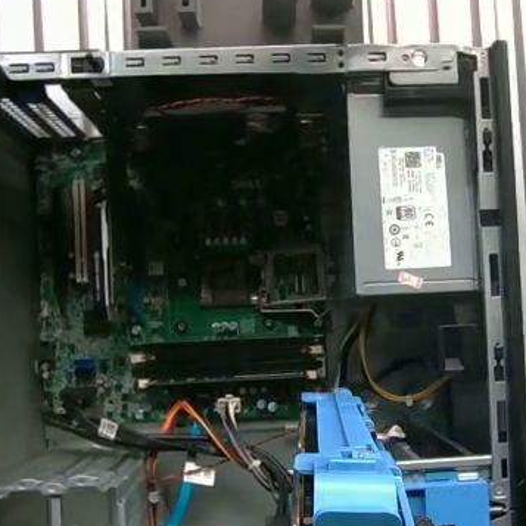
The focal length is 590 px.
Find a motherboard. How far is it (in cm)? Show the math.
Position in the image: (184, 270)
Edge pixels: (40, 272), (327, 268)
Span in the image = √((327 - 40)² + (272 - 268)²) = 287 px
Actual span ≈ 24.5 cm
Depth = focal length · actual span / span in the image = 590 · 24.5 / 287 = 50.4 cm
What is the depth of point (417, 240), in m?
0.373
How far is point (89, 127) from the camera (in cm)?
47.7
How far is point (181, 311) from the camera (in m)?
0.504
